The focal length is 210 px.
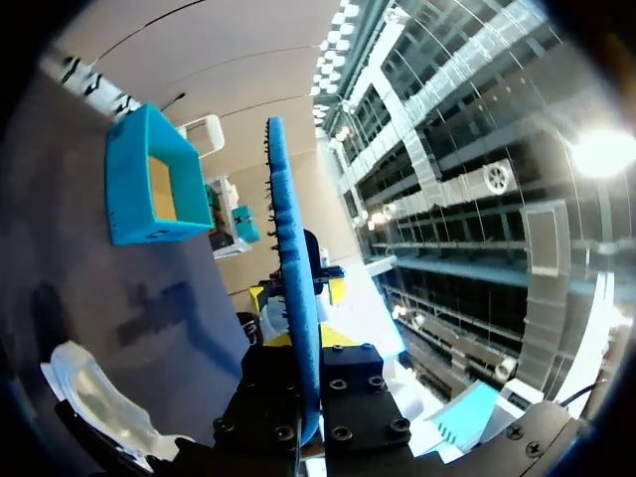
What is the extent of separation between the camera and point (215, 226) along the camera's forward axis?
75.45 inches

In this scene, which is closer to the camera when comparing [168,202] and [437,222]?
[168,202]

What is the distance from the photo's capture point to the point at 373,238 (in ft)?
26.168

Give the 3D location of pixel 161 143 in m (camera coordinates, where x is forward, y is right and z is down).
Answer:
(0.462, -0.475, -0.308)

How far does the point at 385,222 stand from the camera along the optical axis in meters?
7.097

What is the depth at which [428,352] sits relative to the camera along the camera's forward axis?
5843 mm

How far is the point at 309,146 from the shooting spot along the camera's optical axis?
2.608m

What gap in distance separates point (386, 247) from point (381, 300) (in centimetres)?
594.2

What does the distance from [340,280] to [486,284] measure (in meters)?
5.756

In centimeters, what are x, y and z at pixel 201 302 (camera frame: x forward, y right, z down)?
(65.7, -41.4, 21.2)

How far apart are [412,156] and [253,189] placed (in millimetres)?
4053

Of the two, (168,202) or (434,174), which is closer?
(168,202)

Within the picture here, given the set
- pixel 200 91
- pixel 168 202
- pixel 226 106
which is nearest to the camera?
pixel 168 202

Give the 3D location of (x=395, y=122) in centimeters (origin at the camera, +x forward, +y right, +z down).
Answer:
(445.0, 201.1, -308.1)

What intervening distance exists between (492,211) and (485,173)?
109.6 centimetres

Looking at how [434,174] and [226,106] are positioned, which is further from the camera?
[434,174]

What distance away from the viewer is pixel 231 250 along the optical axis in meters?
1.968

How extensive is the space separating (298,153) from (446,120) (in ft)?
12.811

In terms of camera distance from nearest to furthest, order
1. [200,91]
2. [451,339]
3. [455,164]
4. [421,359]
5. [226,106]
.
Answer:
1. [200,91]
2. [226,106]
3. [455,164]
4. [451,339]
5. [421,359]

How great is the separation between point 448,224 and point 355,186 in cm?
362.3

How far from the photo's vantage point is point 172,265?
0.537 meters

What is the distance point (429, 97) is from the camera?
3.264m

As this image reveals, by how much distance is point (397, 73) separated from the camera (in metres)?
3.687
